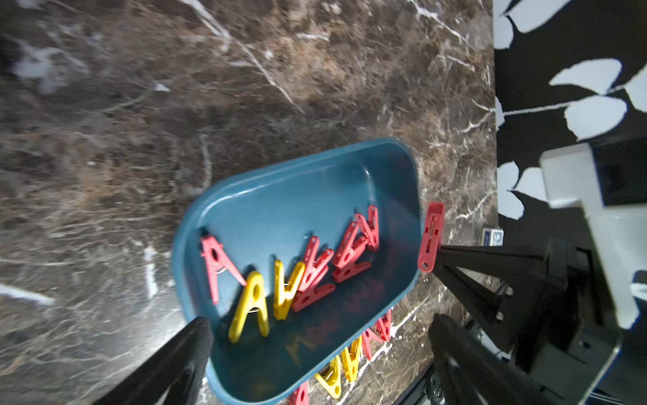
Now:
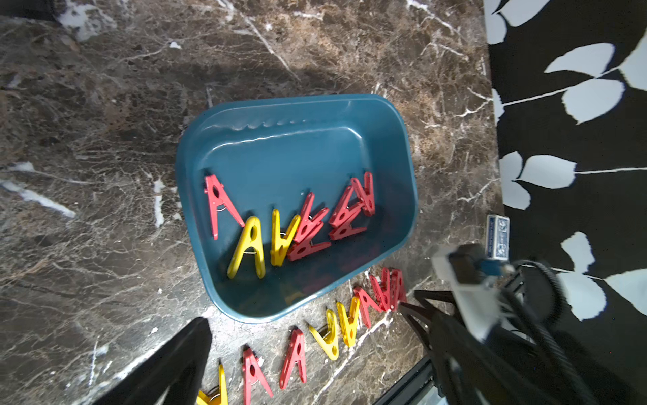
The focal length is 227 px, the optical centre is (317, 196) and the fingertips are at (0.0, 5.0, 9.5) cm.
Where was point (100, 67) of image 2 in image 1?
[72, 124]
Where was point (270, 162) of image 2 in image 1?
[271, 210]
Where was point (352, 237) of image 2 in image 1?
[356, 276]
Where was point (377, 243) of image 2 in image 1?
[384, 284]
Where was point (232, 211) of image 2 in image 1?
[232, 270]
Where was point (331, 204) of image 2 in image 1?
[334, 243]
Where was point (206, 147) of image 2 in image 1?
[205, 208]
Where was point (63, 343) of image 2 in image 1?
out of view
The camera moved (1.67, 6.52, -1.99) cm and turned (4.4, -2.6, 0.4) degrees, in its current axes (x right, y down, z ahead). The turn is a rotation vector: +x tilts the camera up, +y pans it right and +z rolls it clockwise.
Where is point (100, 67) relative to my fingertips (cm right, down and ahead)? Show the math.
In image 1: (72, 124)
Lens distortion: small
Without the rotation = (72, 124) rotated by (-4.4, 2.6, -0.4) degrees = (97, 147)
Shift in y = 147 − 67 = 80 px
Pixels from centre = 147 − 196 = -49 px
Depth = (focal length × move down − pixels from centre × move ahead) ÷ shift = (227 × 6.52 − (-49) × (-1.99)) ÷ 80 = (1480.04 − 97.51) ÷ 80 = 1382.53 ÷ 80 = 17.3 cm
Right of the camera ≈ -16.6 cm
Down from the camera ≈ -9.3 cm
From the fingertips = (right, down, depth) − fingertips = (-16.6, -9.3, 17.3) − (0.0, 5.0, 9.5) = (-16.6, -14.3, 7.8) cm
Would closing now pinch that exact spot? no
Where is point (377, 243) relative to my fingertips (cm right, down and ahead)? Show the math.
In image 1: (384, 284)
Lens distortion: small
Without the rotation = (384, 284) rotated by (-4.4, 2.6, -0.4) degrees = (399, 306)
Shift in y = 306 − 243 = 63 px
Pixels from centre = 306 − 196 = 110 px
Depth = (focal length × move down − pixels from centre × move ahead) ÷ shift = (227 × 6.52 − 110 × (-1.99)) ÷ 63 = (1480.04 − (-218.9)) ÷ 63 = 1698.94 ÷ 63 = 27.0 cm
Right of the camera ≈ 7.1 cm
Down from the camera ≈ 5.2 cm
From the fingertips = (right, down, depth) − fingertips = (7.1, 5.2, 27.0) − (0.0, 5.0, 9.5) = (7.1, 0.2, 17.5) cm
Would closing now pinch that exact spot? no
